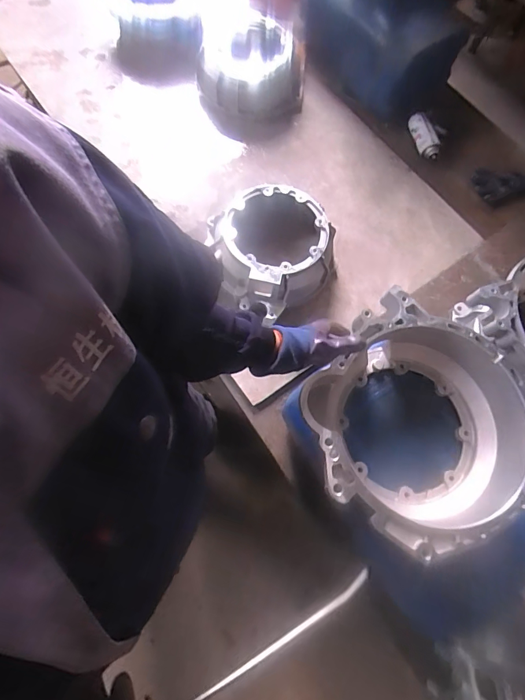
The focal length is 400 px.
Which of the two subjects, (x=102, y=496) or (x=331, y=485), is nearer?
(x=102, y=496)

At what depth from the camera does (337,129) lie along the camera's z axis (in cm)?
121.0

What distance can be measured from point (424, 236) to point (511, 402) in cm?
61.9

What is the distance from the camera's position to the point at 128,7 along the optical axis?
1.454 metres

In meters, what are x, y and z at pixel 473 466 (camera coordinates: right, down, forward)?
(0.343, 0.188, 0.666)

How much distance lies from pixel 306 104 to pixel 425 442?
3.880 feet

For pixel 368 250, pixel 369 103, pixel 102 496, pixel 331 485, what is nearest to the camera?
pixel 102 496

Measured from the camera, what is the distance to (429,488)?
67.0cm

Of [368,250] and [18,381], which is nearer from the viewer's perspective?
[18,381]

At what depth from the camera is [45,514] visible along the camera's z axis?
0.197 metres

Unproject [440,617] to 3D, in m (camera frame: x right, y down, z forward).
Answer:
(0.322, 0.482, 0.753)

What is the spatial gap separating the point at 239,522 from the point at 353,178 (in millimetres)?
1125

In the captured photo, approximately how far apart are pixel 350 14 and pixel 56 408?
152.8 centimetres

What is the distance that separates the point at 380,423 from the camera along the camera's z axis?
28.12 inches

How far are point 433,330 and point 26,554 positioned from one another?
2.007ft

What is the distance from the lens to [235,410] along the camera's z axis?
4.298 ft

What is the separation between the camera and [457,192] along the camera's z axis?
1148mm

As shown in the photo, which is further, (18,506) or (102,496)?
(102,496)

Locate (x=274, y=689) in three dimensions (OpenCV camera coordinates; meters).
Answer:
(0.037, 0.999, 1.234)

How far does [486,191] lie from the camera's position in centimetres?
114.0

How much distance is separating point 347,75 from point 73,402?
160.3 cm

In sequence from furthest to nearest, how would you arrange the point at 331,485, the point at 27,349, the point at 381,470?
the point at 381,470, the point at 331,485, the point at 27,349

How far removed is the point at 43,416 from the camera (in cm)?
18.8
